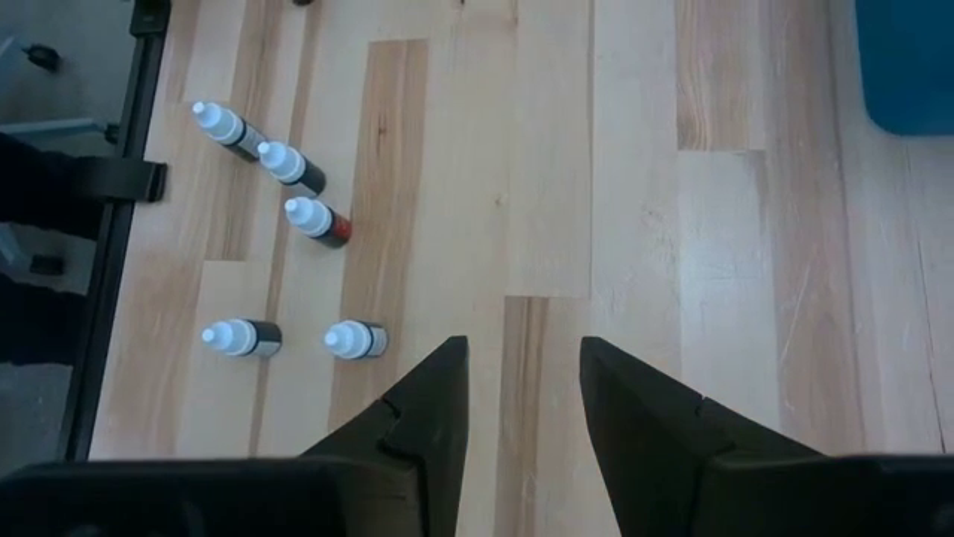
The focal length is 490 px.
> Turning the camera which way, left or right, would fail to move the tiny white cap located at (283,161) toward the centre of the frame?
right
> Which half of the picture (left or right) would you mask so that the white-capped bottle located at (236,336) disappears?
left
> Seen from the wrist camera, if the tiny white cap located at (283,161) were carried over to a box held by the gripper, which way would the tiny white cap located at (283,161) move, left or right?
right
